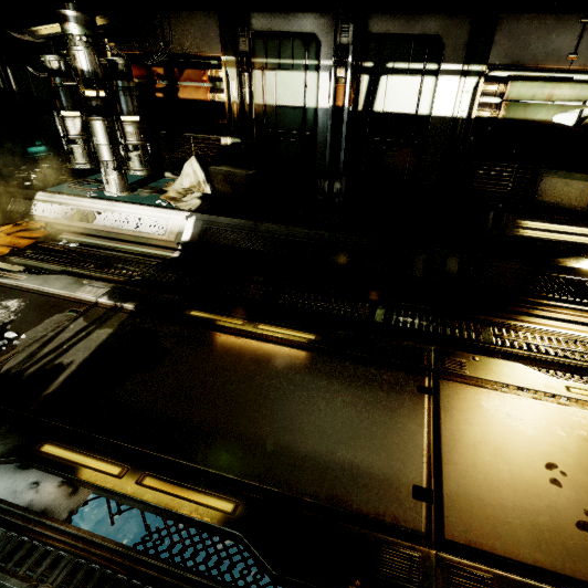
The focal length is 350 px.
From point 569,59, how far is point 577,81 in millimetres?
307

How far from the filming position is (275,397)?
2.82 meters

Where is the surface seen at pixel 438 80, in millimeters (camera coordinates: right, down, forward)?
(2127, -3118, 5134)

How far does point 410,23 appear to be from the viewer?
495 cm

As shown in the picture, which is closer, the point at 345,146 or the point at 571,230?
the point at 571,230

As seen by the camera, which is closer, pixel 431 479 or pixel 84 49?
pixel 431 479

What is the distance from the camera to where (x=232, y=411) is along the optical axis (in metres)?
2.70

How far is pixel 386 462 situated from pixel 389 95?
5.30 m

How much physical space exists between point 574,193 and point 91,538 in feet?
19.5

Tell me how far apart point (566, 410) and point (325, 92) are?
17.7ft

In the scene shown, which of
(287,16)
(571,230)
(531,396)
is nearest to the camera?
(531,396)

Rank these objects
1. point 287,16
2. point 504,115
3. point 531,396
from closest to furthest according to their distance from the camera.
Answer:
point 531,396 < point 504,115 < point 287,16

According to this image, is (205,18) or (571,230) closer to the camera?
(571,230)

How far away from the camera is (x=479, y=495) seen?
2.10 meters

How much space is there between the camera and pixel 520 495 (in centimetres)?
210

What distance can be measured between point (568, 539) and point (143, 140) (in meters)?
6.52

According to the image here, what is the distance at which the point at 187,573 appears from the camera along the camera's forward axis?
5.79ft

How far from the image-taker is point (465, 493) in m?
2.12

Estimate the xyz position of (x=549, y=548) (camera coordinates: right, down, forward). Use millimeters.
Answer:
(1425, 1420, 1839)

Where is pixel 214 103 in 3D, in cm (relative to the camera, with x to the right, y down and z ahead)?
(-138, -339, 652)

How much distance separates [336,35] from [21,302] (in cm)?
537

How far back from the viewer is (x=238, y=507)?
2.03 m

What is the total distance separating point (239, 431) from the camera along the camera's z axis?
2.54 meters
